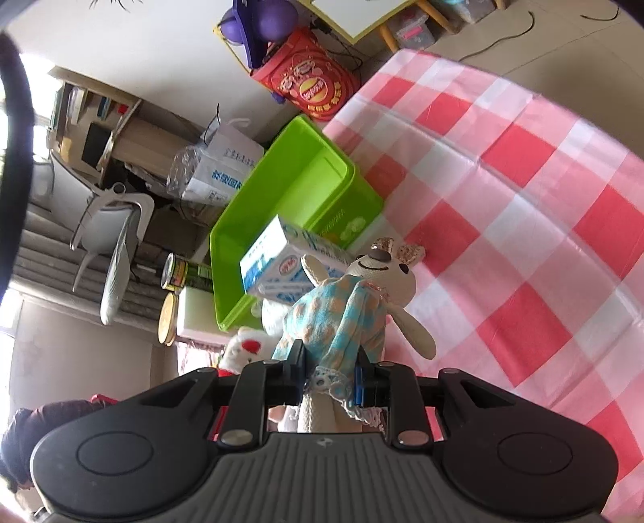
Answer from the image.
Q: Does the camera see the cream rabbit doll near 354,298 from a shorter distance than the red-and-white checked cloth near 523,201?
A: Yes.
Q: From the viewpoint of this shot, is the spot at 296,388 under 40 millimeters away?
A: No.
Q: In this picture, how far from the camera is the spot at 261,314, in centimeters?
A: 34.0 centimeters.
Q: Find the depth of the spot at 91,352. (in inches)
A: 52.9 inches.
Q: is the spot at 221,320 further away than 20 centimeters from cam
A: Yes.
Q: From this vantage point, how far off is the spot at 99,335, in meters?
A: 1.415 meters.
